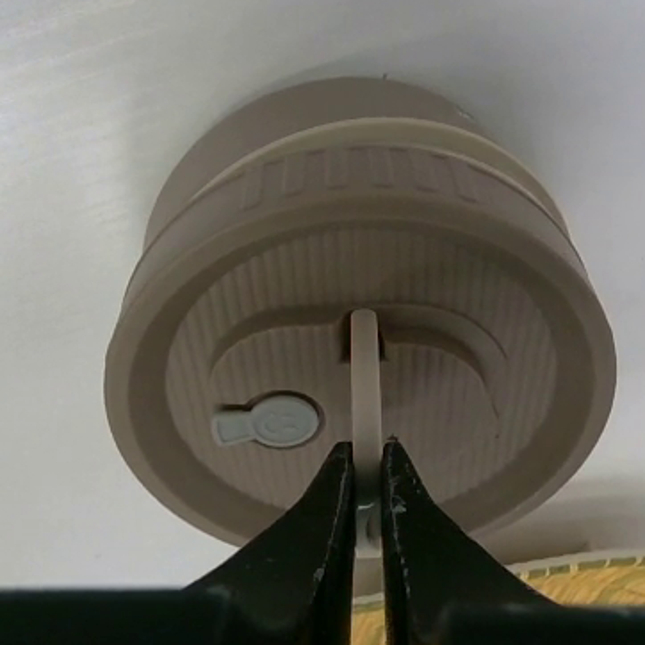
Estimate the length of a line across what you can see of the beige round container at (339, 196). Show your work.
True span ≈ 9.5 cm
Edge pixels: (119, 319), (594, 294)
Apparent span = √((594 − 119)² + (319 − 294)²) = 476 px
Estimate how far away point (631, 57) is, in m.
0.194
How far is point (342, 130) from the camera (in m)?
0.141
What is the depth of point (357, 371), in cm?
13.7
